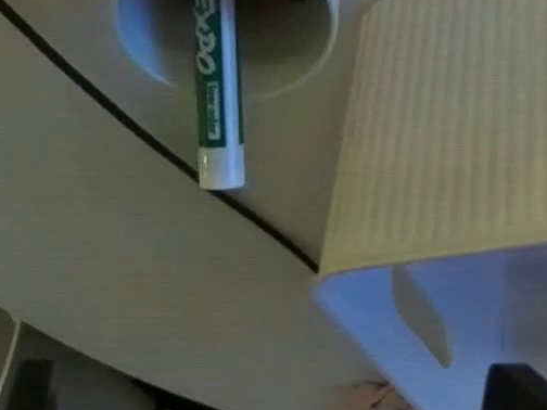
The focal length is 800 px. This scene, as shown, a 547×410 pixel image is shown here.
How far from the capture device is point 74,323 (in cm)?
84.3

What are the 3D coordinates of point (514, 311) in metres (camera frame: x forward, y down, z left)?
(0.583, 0.075, -0.162)

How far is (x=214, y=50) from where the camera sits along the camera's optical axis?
11.43 inches

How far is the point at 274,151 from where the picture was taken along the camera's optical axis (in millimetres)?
549

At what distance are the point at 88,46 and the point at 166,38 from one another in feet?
0.523

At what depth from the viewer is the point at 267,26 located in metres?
0.339

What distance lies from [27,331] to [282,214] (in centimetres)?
52.8

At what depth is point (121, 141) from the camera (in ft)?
1.816

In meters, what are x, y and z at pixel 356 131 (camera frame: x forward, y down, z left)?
(0.375, -0.032, -0.035)

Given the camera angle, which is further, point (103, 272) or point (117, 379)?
point (117, 379)

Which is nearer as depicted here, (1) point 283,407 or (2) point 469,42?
(2) point 469,42

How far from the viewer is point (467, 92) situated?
357 mm

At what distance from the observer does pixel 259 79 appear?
1.082 feet

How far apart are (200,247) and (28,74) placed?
0.753 feet

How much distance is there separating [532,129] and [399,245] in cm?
6.5

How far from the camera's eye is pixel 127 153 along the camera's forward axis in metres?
0.563

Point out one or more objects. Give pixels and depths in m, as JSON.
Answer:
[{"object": "marker", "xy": [220, 67], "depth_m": 0.290}]

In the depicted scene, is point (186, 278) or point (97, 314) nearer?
point (186, 278)
